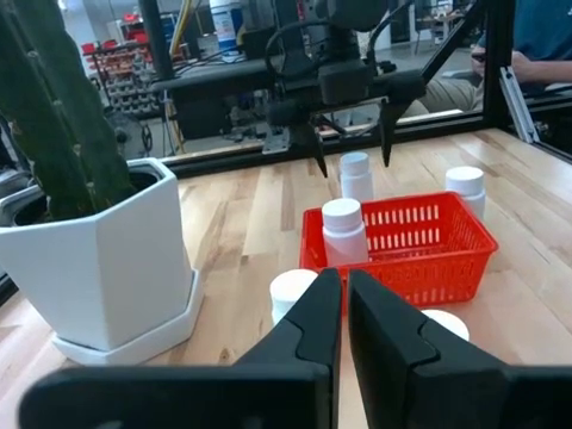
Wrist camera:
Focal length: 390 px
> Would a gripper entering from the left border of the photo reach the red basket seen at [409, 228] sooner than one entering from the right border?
no
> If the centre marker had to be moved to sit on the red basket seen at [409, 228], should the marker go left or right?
right
